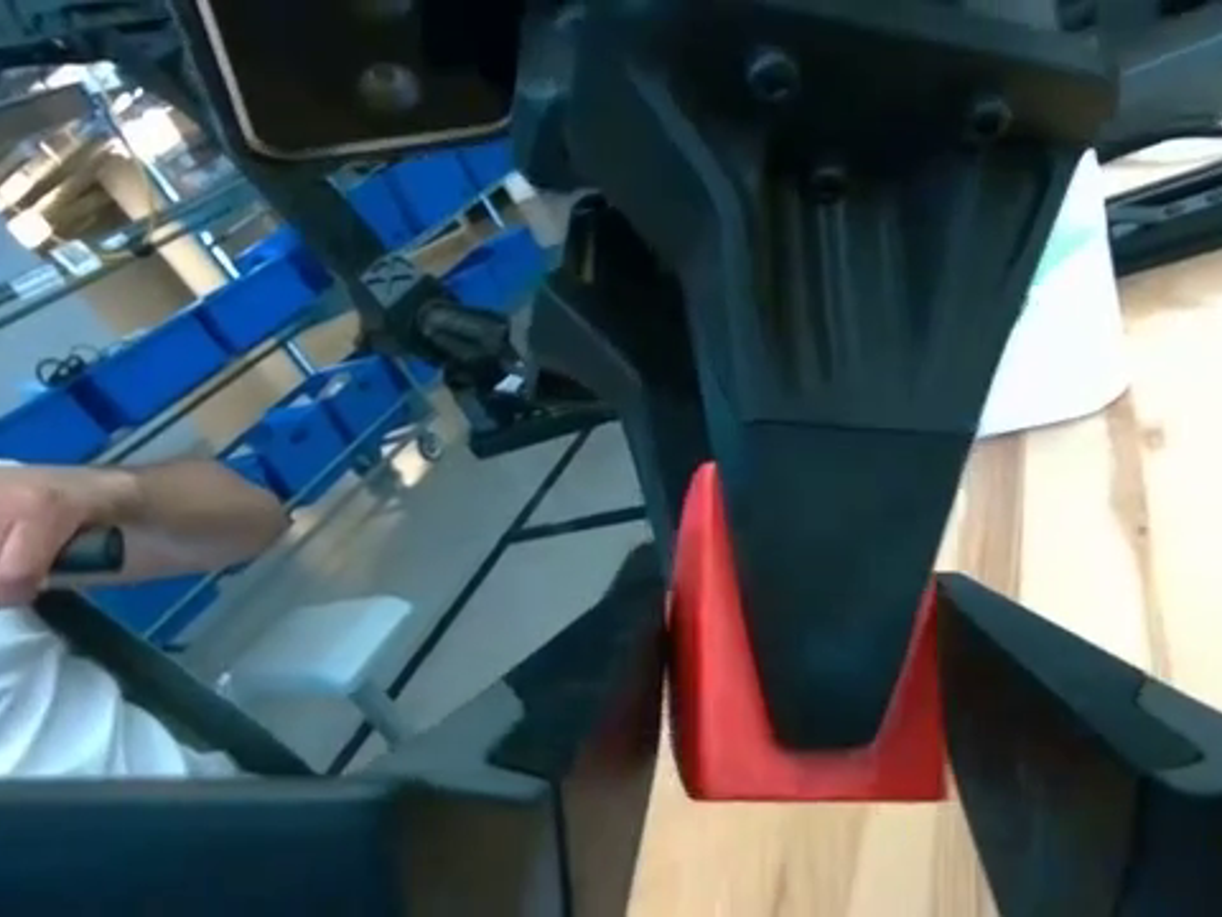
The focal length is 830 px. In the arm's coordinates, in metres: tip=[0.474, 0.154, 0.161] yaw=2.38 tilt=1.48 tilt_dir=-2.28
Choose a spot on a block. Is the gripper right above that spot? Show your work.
Block: at (719, 701)
Going straight down, the gripper lands at: (795, 605)
Offset right in the image ≈ -0.009 m
Offset up in the image ≈ -0.020 m
Image right, in the arm's axes = (cos(yaw), sin(yaw)) = (cos(2.38), sin(2.38)) = (-0.724, 0.690)
Image up, in the arm's axes = (-sin(yaw), cos(yaw)) = (-0.690, -0.724)
Move = offset right × image right + offset up × image up = -0.009 × (-0.724, 0.690) + (-0.020) × (-0.690, -0.724) = (0.020, 0.008) m
New position = tip + move = (0.474, 0.154) + (0.020, 0.008) = (0.494, 0.162) m
Length of the move = √(0.020² + 0.008²) = 0.022 m
Lined up (within 0.02 m)? 0.022 ≥ 0.02, so no
